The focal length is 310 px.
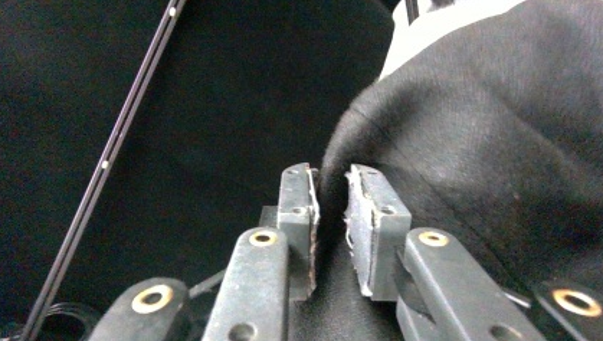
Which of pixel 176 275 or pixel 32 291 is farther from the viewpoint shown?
pixel 176 275

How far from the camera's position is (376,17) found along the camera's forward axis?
1276mm

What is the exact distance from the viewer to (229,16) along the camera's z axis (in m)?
1.041

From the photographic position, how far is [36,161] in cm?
92.6

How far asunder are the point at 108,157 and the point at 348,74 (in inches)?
36.74

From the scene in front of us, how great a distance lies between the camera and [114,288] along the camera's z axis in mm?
1172

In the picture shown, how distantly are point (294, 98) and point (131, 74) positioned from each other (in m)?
0.562

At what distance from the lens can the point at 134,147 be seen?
104.2cm

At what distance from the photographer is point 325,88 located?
1.263 meters

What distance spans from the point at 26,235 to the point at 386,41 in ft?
4.865

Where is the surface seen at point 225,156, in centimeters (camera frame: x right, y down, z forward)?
(-28.8, -5.4, 118.0)

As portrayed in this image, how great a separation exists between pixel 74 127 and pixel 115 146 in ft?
0.401

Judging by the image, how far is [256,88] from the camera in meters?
1.151

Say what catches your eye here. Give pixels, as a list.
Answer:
- garment [501,148]

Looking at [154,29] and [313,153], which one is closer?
[154,29]

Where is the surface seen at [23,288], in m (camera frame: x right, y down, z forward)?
(-0.910, 0.387, 1.016)

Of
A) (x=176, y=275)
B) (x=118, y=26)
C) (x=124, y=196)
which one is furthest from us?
(x=176, y=275)

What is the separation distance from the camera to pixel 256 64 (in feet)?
3.688
